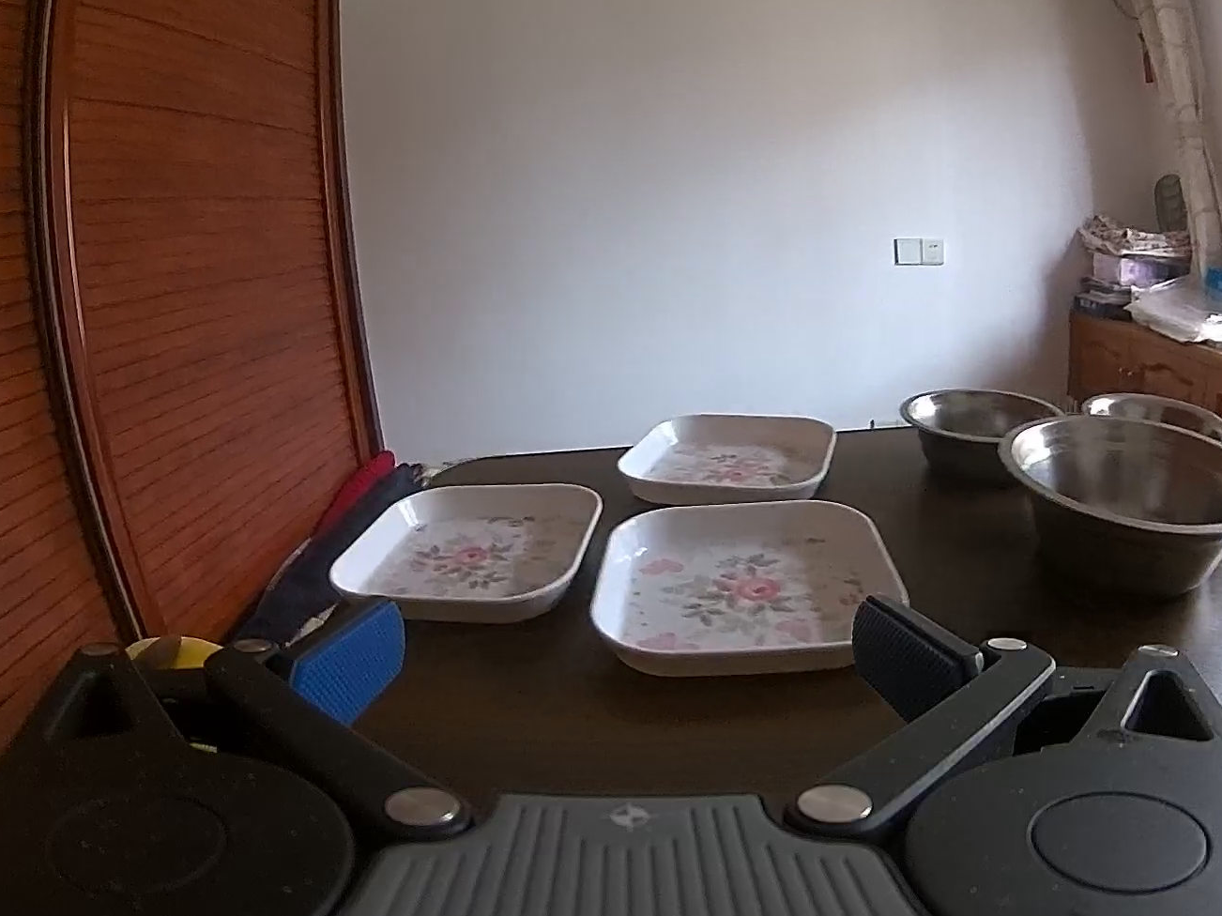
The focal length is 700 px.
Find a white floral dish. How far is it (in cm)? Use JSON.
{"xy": [764, 587], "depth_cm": 34.5}
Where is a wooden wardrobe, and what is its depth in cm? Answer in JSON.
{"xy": [122, 384], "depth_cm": 64.1}
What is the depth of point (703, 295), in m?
2.074
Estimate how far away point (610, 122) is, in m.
1.952
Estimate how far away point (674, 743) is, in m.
0.247
